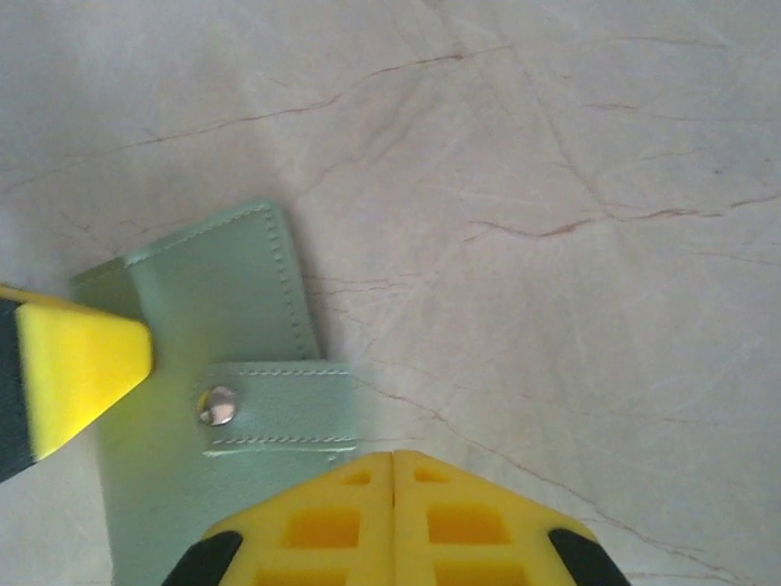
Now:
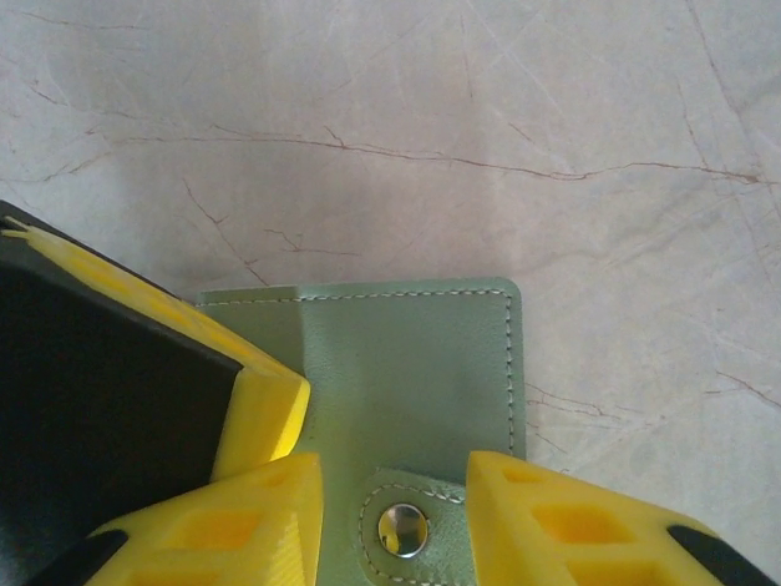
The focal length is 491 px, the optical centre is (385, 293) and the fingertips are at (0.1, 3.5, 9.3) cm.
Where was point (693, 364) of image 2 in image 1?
[449, 221]
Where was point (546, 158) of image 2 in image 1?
[302, 96]
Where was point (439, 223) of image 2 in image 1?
[238, 174]
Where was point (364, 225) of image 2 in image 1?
[187, 194]
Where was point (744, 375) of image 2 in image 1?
[490, 218]
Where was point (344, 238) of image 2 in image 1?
[175, 210]
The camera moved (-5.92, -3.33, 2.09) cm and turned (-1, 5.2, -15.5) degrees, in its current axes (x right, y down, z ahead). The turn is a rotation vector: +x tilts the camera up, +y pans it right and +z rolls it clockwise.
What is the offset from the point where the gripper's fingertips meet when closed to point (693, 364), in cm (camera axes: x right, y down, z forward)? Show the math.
Same point in image 1: (449, 221)
Lens distortion: small
Corrected for the turn = (449, 221) rotated by (1, -5.2, 15.5) degrees = (423, 227)
Parallax in x = 423 − 693 = -270 px
Pixels from centre = 423 − 385 = 38 px
Depth = (focal length × move right − pixels from centre × move ahead) / parallax = (491 × (-5.92) − 38 × 2.09) / (-270) = (-2906.72 − 79.42) / (-270) = -2986.14 / (-270) = 11.1 cm
Right of the camera = (x − centre x) × depth / focal length = (693 − 385) × 11.1 / 491 = 7.0 cm
Down from the camera = (y − centre y) × depth / focal length = (364 − 293) × 11.1 / 491 = 1.6 cm
Offset = (right, down, depth) − fingertips = (7.0, 1.6, 11.1) − (0.1, 3.5, 9.3) = (6.9, -1.9, 1.8) cm
Is that point where the fingertips would close? no
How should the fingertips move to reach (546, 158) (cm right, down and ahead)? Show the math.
Same point in image 1: (302, 96)
Lens distortion: small
Corrected for the turn = (302, 96) rotated by (1, -5.2, 15.5) degrees = (314, 62)
Parallax in x = 314 − 546 = -232 px
Pixels from centre = 314 − 385 = -71 px
Depth = (focal length × move right − pixels from centre × move ahead) / parallax = (491 × (-5.92) − (-71) × 2.09) / (-232) = (-2906.72 − (-148.39)) / (-232) = -2758.33 / (-232) = 11.9 cm
Right of the camera = (x − centre x) × depth / focal length = (546 − 385) × 11.9 / 491 = 3.9 cm
Down from the camera = (y − centre y) × depth / focal length = (158 − 293) × 11.9 / 491 = -3.3 cm
Offset = (right, down, depth) − fingertips = (3.9, -3.3, 11.9) − (0.1, 3.5, 9.3) = (3.8, -6.8, 2.6) cm
Is that point where the fingertips would close? no
